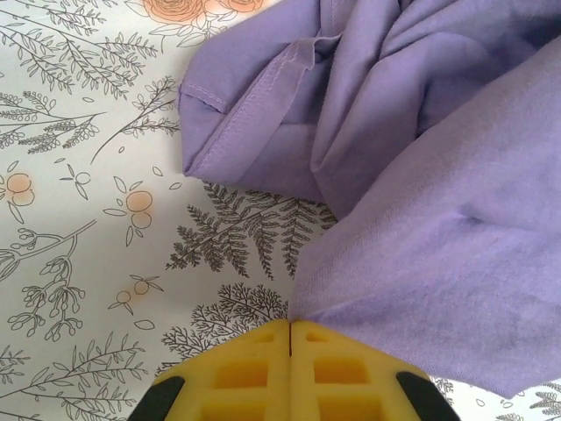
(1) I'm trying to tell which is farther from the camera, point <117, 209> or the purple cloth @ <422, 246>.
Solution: Point <117, 209>.
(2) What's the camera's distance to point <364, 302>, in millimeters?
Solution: 108 millimeters.
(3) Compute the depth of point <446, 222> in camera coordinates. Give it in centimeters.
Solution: 10.8 centimeters.
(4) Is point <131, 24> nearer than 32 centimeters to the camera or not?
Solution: Yep.
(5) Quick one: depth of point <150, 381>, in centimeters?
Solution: 15.6 centimeters.
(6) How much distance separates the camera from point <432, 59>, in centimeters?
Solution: 16.7 centimeters.
